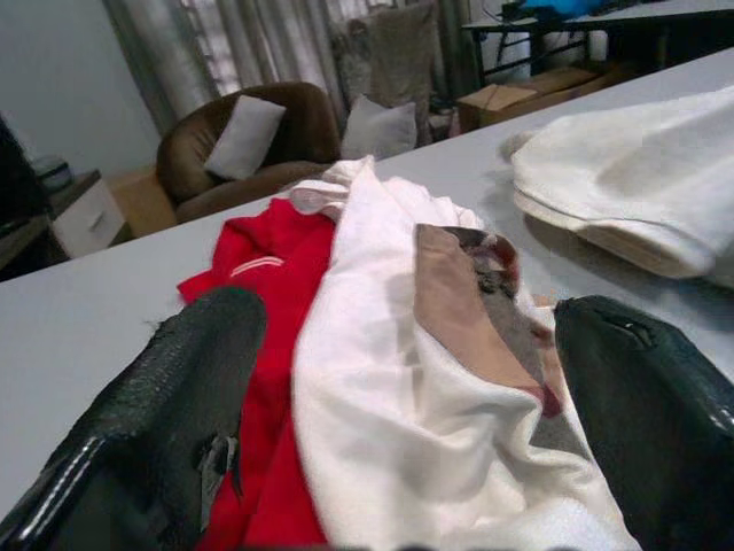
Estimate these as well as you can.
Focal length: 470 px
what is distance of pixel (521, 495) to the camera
16.4 centimeters.

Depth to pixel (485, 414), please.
17.3 centimeters.

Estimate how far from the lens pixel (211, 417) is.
7.5 centimeters.

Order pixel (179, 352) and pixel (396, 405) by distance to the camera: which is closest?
Pixel (179, 352).

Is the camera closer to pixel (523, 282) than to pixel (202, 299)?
No.

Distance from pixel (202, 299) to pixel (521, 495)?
13.5 centimeters.

